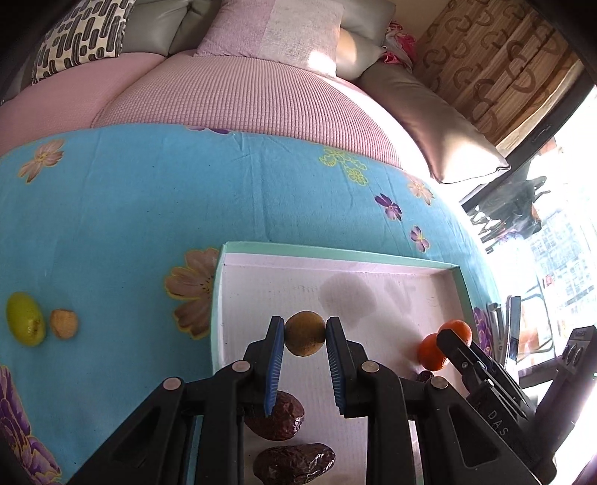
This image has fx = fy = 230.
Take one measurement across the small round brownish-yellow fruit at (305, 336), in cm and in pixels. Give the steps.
Actual size: about 2.6 cm
Edge pixels: (305, 310), (305, 356)
Apparent size = 356 - 310 = 46 px
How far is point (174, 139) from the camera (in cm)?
20.3
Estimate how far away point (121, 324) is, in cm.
11.9
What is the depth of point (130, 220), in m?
0.15
